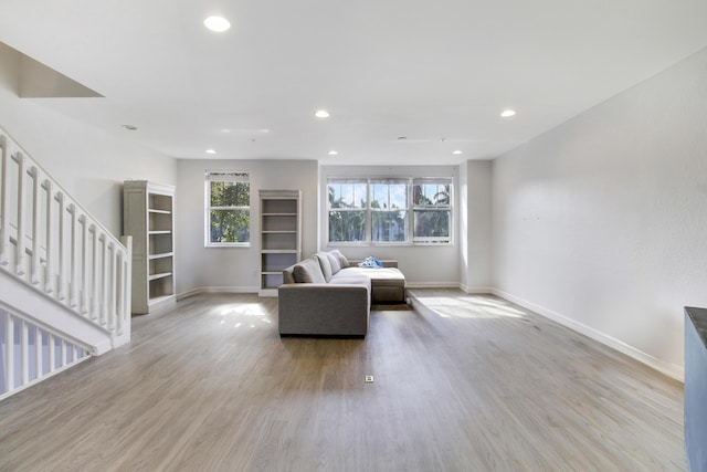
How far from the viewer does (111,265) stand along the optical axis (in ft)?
11.5

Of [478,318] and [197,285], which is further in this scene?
[197,285]

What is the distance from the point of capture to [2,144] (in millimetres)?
2459

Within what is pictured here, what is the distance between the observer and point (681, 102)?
106 inches

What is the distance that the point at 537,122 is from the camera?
4.11 m

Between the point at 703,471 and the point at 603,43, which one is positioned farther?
the point at 603,43

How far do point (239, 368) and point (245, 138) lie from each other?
10.7 ft

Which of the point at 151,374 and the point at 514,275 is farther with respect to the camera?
the point at 514,275

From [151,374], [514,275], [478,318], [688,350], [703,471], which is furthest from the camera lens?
[514,275]

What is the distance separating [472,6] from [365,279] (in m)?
3.69

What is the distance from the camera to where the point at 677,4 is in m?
1.97

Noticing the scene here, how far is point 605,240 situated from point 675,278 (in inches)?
31.3

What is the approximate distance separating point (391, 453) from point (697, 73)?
11.5 feet

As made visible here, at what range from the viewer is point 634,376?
2.78 meters

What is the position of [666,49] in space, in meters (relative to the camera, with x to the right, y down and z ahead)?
(2.32, -1.38, 2.46)

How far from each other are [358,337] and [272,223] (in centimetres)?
342

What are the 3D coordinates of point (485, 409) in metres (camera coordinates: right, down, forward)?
(0.91, 1.19, 2.28)

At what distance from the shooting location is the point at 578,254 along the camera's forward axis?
390 cm

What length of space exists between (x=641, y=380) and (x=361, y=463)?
2.47m

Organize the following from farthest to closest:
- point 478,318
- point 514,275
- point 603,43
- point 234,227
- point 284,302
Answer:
point 234,227 > point 514,275 > point 478,318 > point 284,302 > point 603,43

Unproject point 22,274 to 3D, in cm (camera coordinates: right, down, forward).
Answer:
(-252, 29, 253)

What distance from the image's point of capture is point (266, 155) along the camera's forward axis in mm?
5957

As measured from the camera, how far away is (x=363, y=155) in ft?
19.4
